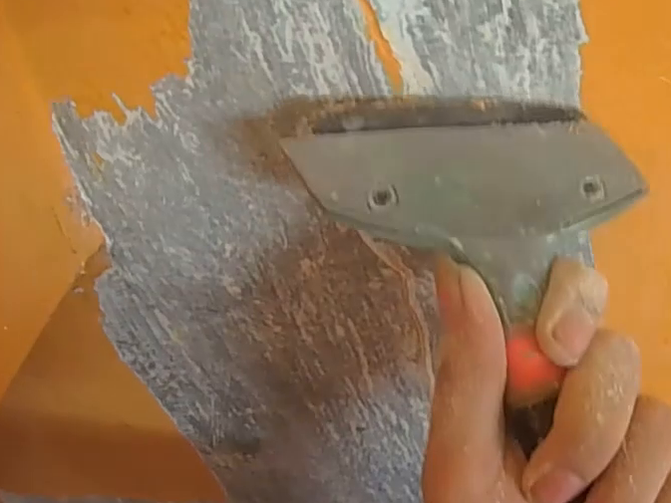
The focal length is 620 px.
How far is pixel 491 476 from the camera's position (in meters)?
0.149

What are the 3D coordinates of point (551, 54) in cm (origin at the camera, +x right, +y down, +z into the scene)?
(6.2, -6.1, 17.0)

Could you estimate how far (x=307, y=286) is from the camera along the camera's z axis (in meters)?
0.249

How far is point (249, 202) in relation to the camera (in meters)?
0.228

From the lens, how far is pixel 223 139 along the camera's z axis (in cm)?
21.3

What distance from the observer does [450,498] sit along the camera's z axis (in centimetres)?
14.9

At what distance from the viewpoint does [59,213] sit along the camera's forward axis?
0.231 metres

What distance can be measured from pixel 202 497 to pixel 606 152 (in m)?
0.359

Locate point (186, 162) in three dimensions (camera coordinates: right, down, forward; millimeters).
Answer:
(-56, -33, 223)

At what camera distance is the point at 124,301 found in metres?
0.281

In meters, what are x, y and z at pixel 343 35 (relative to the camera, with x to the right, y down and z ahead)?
(0.000, -0.066, 0.180)

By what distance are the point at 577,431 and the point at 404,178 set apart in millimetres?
83

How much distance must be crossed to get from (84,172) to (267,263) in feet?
0.281

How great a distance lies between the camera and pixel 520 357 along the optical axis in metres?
0.157

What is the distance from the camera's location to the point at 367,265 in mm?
237
